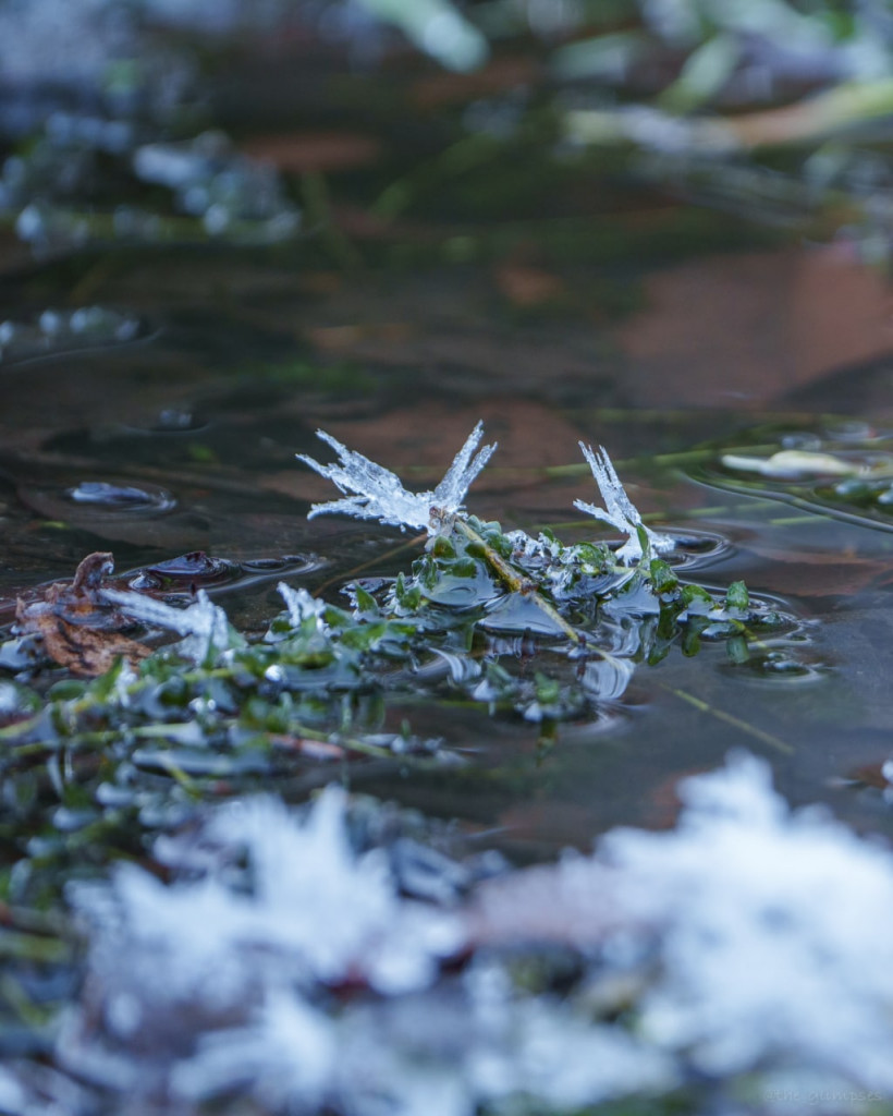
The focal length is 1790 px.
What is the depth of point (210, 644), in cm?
25.6
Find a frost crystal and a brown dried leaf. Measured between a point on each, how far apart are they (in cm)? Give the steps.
Frost crystal: pixel (391, 493), depth ~ 28.3 cm
Brown dried leaf: pixel (81, 620), depth ~ 28.0 cm
Difference in the image plane ~ 5.2 cm
Depth difference = 28.3 - 28.0 = 0.3 cm
Straight-line distance = sqrt(difference in the image plane**2 + depth difference**2) = sqrt(5.2**2 + 0.3**2) = 5.2 cm
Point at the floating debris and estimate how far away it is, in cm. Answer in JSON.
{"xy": [795, 464], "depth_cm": 34.3}
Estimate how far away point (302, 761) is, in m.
0.254
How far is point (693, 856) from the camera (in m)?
0.234
